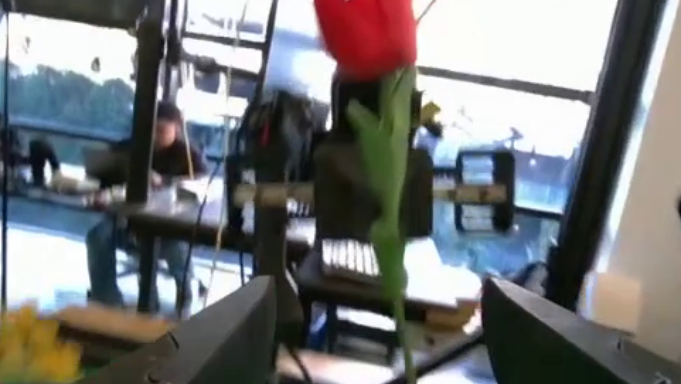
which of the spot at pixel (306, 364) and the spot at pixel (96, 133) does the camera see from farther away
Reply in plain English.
The spot at pixel (96, 133) is the more distant one.
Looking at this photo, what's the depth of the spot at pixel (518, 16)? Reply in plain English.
2.9 meters.
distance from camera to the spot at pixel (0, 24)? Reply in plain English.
Looks like 2.9 meters.
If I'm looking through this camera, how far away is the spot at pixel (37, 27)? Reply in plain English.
The spot at pixel (37, 27) sits about 3.1 meters away.
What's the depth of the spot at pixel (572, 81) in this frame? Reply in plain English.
I'd say 3.0 meters.
